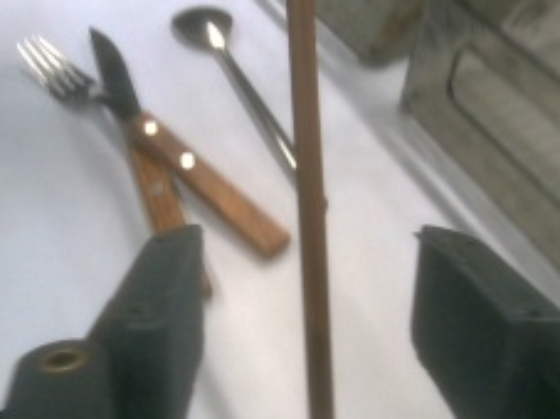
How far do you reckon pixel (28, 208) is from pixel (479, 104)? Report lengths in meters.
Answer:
0.216
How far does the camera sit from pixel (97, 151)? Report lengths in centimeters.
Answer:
27.6
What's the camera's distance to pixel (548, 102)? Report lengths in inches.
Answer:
8.2
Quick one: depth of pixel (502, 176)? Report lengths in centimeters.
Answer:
24.9
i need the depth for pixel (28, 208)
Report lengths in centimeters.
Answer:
25.3
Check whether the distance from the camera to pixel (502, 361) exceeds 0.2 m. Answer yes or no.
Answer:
No
